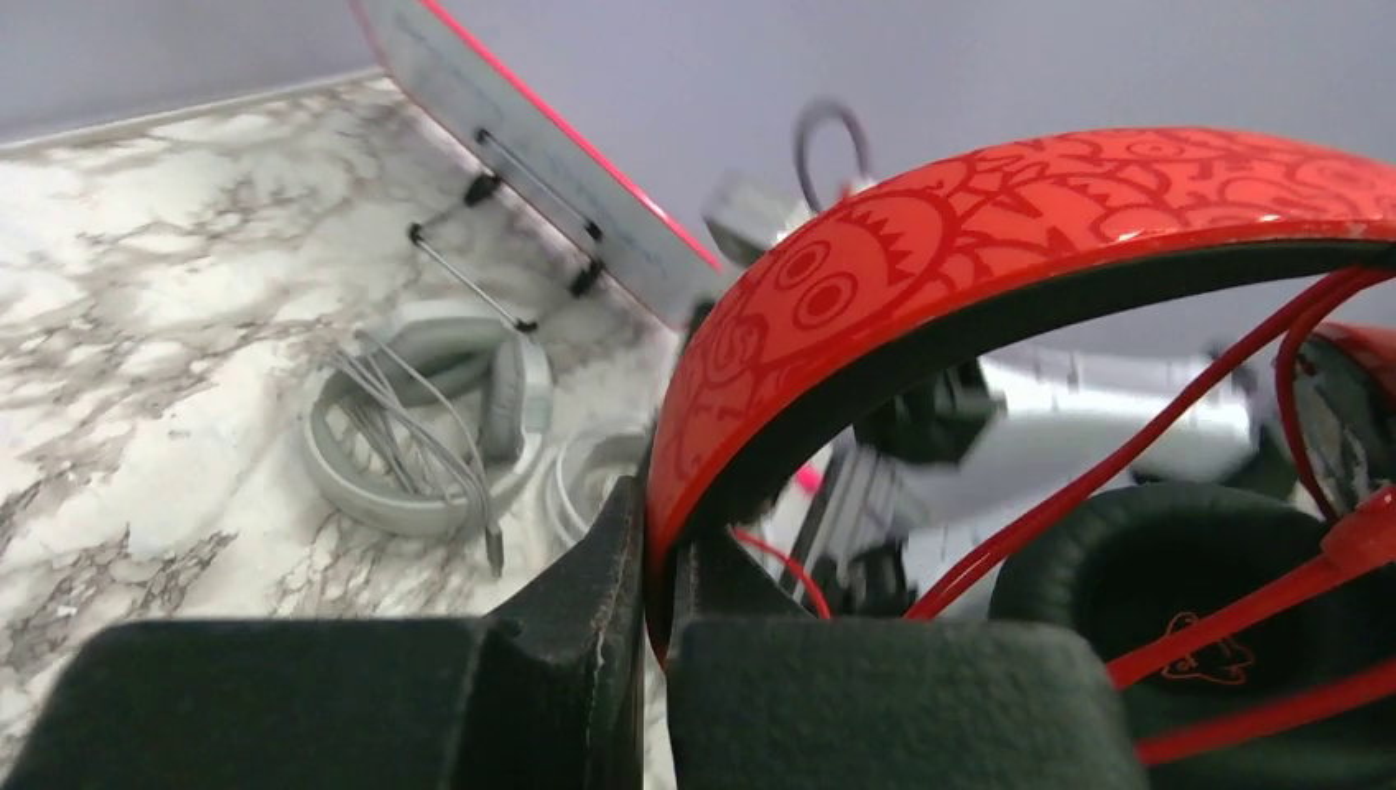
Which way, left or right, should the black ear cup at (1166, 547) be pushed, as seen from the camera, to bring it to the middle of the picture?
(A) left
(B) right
A
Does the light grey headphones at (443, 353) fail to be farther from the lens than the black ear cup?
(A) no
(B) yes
A
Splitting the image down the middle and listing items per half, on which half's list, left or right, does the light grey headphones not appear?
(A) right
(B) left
A
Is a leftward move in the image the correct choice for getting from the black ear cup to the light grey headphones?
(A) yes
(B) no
A
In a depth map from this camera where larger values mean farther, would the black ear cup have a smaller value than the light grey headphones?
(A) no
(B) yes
B
